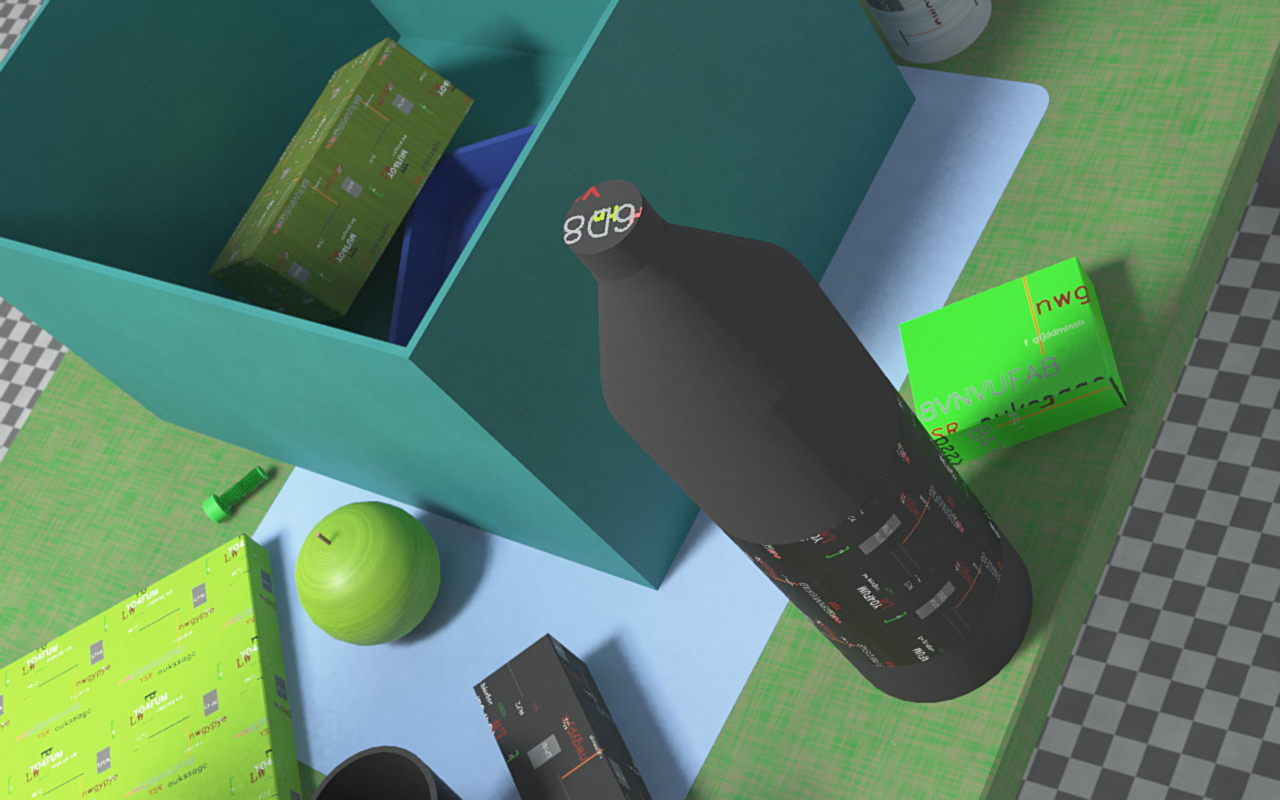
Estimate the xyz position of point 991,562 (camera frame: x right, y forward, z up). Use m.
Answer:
(0.146, 0.826, -0.068)

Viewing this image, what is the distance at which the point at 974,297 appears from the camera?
932 mm

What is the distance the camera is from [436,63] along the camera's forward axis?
1263 mm

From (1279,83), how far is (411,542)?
481 mm

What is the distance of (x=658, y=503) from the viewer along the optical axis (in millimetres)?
954

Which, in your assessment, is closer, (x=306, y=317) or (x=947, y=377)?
(x=947, y=377)

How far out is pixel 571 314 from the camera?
87.8 centimetres

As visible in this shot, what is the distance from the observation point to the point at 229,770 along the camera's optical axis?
1.010 m

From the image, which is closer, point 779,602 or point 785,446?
point 785,446

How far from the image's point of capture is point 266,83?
122.1 cm

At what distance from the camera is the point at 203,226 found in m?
1.207

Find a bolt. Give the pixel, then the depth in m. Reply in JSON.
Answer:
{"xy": [233, 495], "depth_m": 1.135}

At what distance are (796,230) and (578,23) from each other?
0.785 ft

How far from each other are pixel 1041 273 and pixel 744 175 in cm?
14.8

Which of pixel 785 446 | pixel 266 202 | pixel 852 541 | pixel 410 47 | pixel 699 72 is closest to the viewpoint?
pixel 785 446

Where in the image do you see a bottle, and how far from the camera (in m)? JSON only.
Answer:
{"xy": [799, 447], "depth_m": 0.708}

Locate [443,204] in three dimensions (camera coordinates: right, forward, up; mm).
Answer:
(-115, 1164, 115)

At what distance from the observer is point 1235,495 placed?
6.114 ft

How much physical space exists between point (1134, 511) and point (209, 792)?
1.137 m
